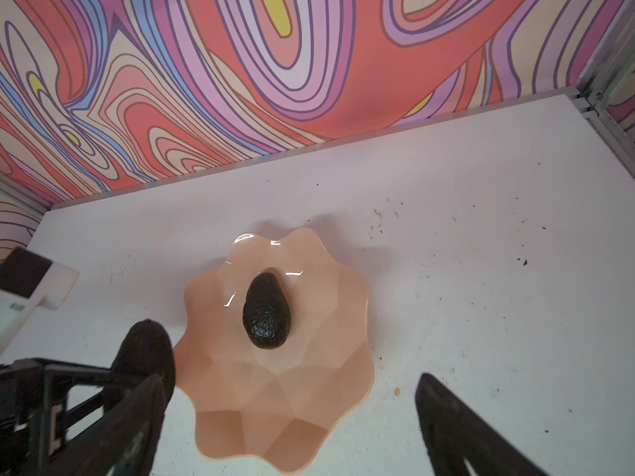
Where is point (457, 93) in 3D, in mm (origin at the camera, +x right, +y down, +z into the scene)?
(232, -230, 479)

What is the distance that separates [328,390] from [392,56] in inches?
17.69

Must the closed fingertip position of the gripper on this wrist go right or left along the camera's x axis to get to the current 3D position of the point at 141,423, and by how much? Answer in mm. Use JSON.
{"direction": "left", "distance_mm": 40}

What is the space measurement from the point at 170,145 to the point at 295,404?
0.511m

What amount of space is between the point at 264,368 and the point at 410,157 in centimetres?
37.5

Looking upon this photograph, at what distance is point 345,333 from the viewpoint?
31.5 cm

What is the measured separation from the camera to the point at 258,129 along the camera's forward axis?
51.2 centimetres

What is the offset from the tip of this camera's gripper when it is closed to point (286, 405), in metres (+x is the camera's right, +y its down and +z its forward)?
(-0.025, 0.130, 0.211)

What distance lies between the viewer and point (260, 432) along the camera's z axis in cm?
28.0

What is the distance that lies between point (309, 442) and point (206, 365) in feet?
0.505

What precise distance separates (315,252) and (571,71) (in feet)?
1.604

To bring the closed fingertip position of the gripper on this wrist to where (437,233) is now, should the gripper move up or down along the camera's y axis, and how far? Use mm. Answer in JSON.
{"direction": "up", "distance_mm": 56}

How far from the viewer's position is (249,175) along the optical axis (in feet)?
1.694

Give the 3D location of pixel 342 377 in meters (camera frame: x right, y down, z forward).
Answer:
(0.025, 0.141, 0.293)

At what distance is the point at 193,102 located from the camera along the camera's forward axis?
461 millimetres

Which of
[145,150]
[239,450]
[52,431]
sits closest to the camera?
[52,431]

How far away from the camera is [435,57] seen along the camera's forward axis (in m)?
0.431

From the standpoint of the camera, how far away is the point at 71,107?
448 mm

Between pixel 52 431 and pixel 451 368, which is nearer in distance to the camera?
pixel 52 431

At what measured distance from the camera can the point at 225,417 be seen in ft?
0.949

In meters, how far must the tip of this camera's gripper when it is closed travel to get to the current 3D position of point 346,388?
0.210

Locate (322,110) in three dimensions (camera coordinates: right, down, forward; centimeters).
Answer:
(0.7, -21.7, 48.8)

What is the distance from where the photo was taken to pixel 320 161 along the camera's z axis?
0.494 m

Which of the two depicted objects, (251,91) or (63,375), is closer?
(63,375)

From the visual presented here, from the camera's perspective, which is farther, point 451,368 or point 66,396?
point 451,368

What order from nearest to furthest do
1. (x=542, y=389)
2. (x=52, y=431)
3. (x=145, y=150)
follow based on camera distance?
(x=52, y=431) < (x=542, y=389) < (x=145, y=150)

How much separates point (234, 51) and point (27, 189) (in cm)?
66.4
